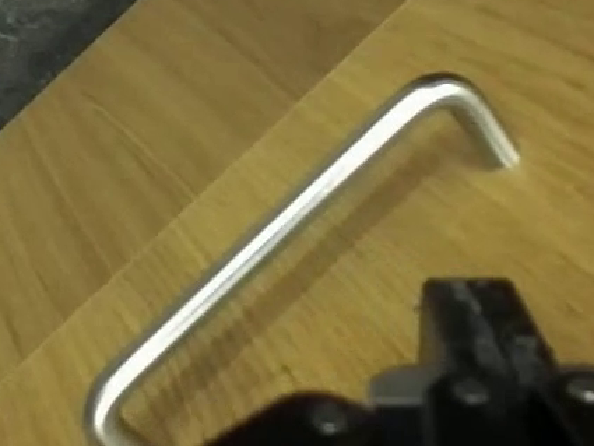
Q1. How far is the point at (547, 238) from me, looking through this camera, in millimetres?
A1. approx. 205 millimetres

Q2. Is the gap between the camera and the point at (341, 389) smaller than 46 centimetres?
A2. yes

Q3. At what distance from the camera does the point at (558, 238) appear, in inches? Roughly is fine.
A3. approx. 8 inches

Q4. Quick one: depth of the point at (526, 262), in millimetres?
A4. approx. 204 millimetres

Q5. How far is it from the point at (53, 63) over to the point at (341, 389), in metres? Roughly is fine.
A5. approx. 0.83 metres

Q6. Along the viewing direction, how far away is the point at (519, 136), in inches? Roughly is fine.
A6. approx. 9 inches

